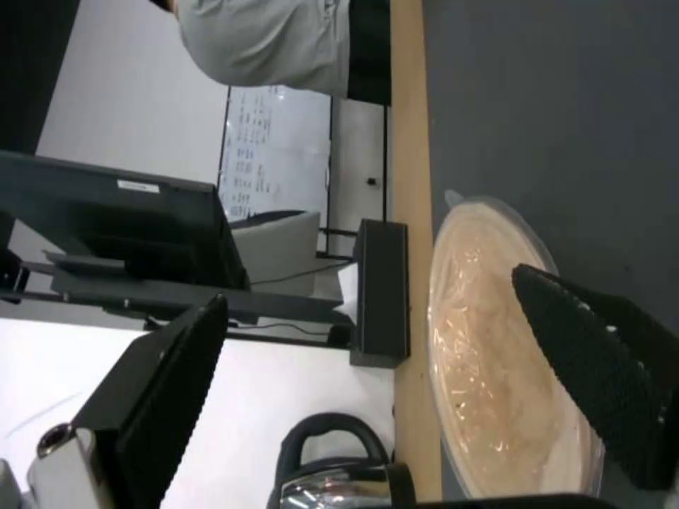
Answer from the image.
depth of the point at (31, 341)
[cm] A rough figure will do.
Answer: 66 cm.
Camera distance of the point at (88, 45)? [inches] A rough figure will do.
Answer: 118 in.
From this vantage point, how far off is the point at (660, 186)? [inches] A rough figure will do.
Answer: 7 in.
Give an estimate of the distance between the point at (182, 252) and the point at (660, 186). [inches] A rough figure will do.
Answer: 34 in.
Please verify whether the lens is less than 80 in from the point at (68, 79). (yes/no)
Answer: No.
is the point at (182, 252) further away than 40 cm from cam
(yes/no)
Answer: Yes.
